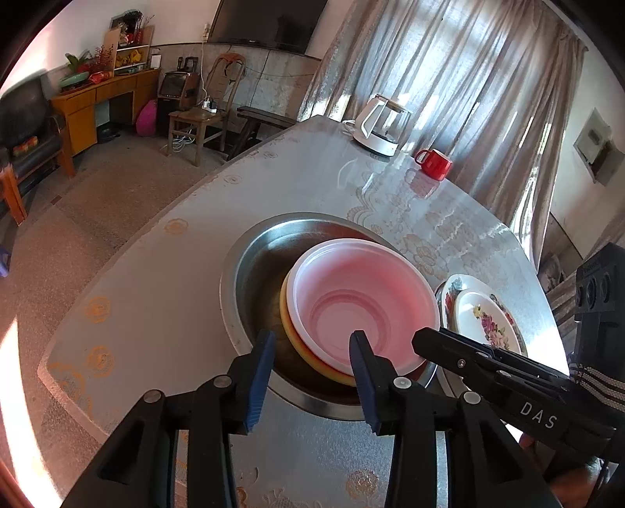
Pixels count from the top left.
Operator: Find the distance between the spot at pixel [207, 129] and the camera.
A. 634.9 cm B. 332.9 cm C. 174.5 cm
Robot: C.
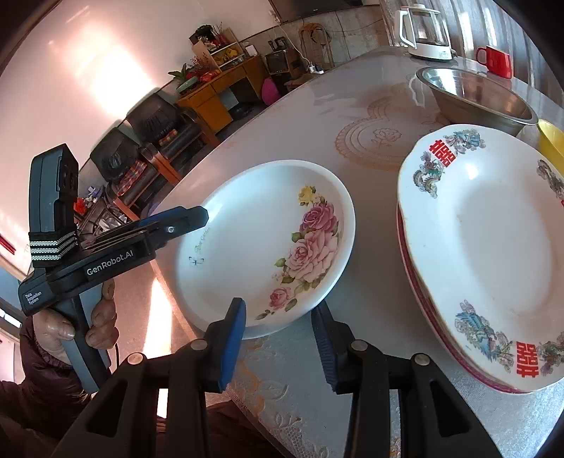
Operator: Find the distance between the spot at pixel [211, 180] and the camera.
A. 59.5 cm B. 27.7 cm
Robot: B.
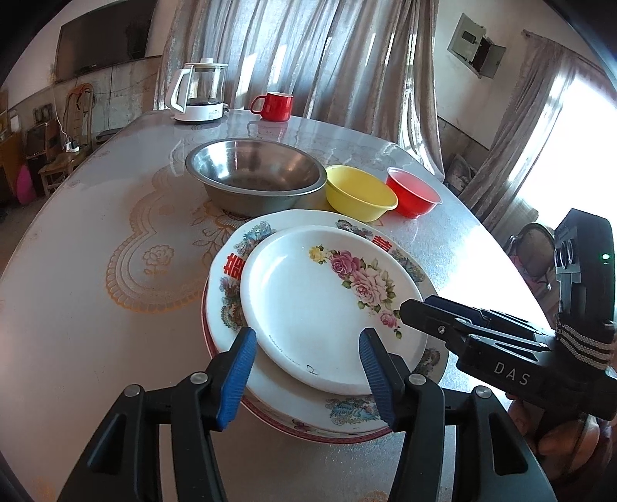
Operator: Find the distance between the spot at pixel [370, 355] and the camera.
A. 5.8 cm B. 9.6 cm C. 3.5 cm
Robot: B.
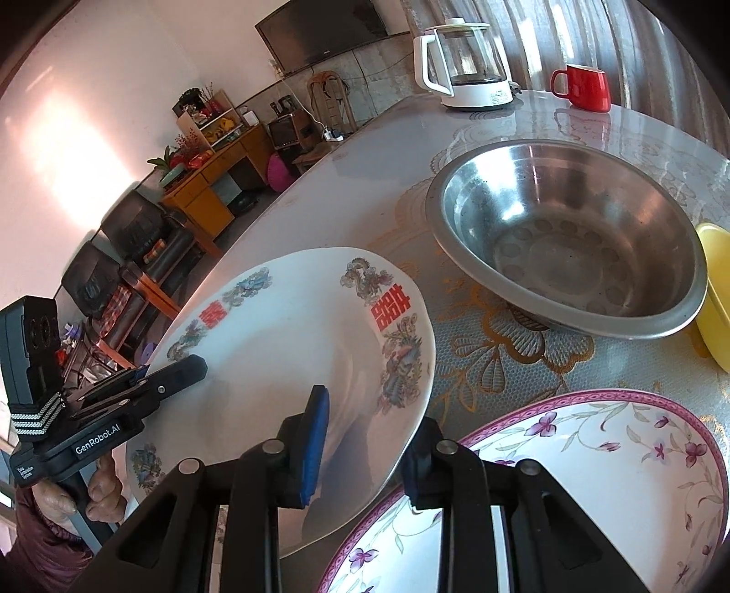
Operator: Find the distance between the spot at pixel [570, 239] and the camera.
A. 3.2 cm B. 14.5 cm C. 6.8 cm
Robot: B.
